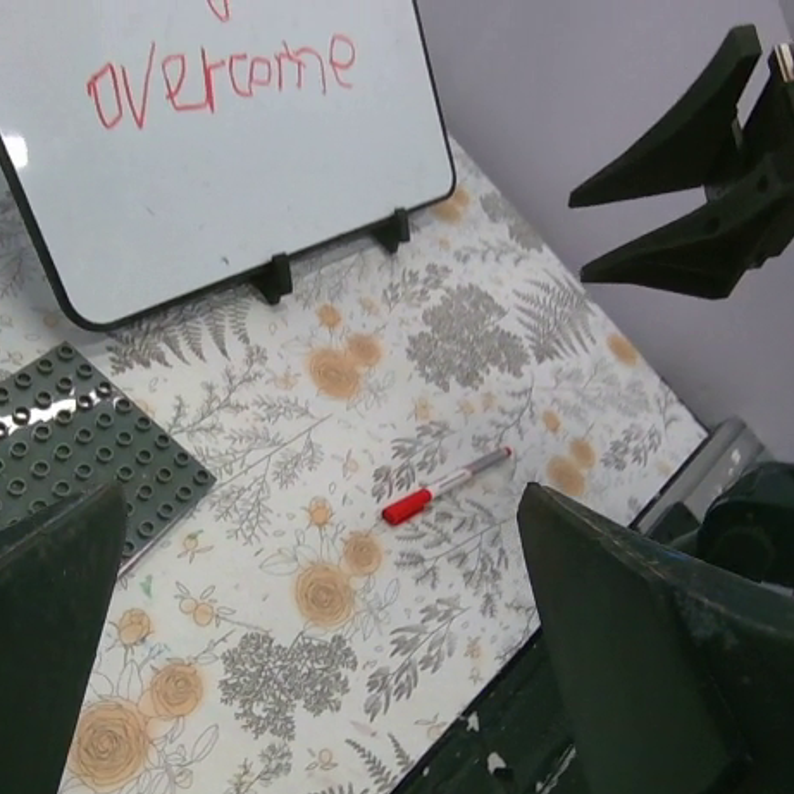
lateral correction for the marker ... right: 6.0 cm
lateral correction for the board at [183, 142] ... left: 9.8 cm
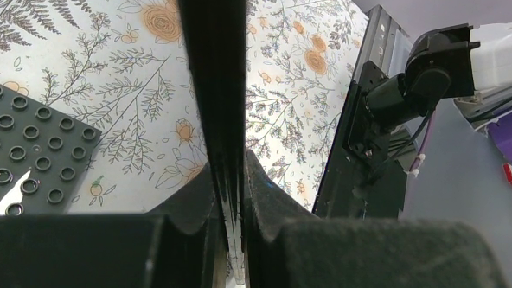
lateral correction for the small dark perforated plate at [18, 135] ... left: 14.2 cm
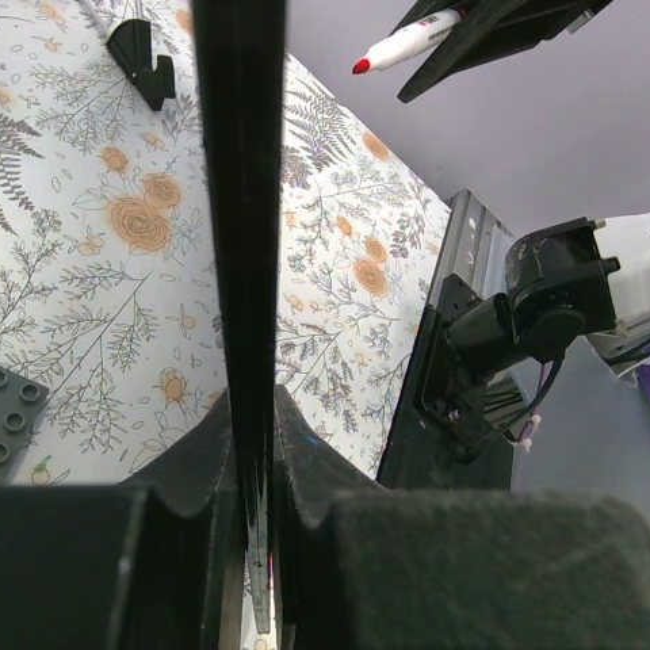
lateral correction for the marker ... right: 5.8 cm
